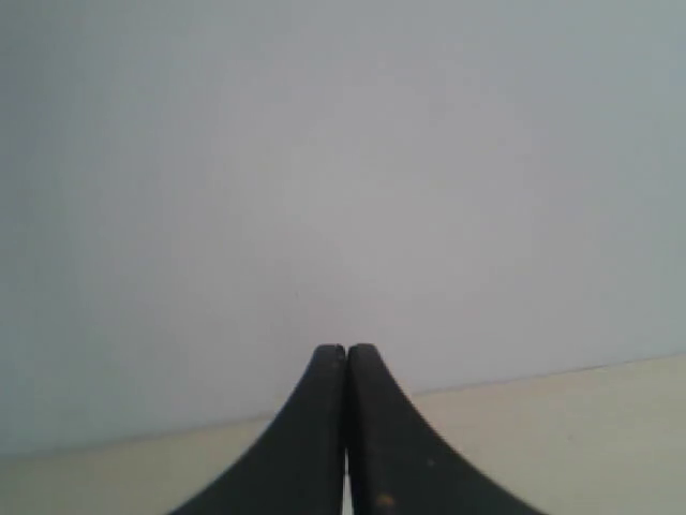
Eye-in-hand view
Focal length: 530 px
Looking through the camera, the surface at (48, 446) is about 32.0 in away.
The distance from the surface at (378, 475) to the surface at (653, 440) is 22.5 in.
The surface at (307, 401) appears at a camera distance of 3.5 in.
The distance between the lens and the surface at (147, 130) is 26.6 in.
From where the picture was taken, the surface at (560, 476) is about 19.7 in away.
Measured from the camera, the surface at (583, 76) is 23.9 in away.
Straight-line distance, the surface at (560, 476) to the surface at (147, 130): 23.8 in.
